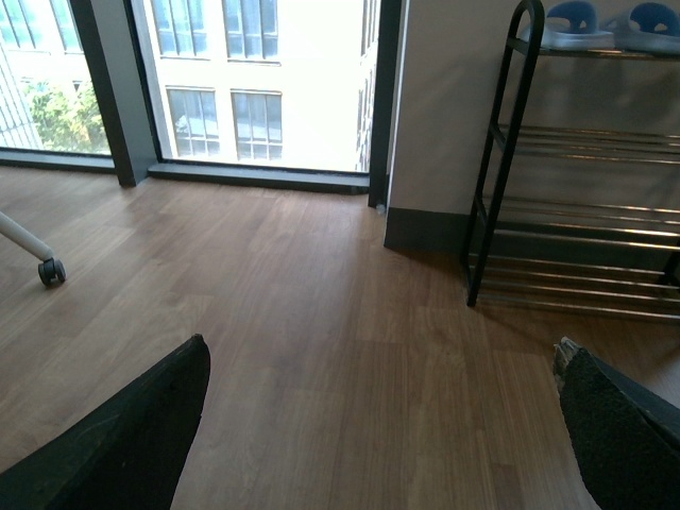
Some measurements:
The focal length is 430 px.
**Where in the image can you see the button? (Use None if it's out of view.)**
None

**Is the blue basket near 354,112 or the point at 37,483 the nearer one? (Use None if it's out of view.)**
None

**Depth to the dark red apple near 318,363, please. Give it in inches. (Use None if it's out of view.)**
None

**Say which is more distant from the camera: the point at 489,477 or the point at 205,199.**
the point at 205,199

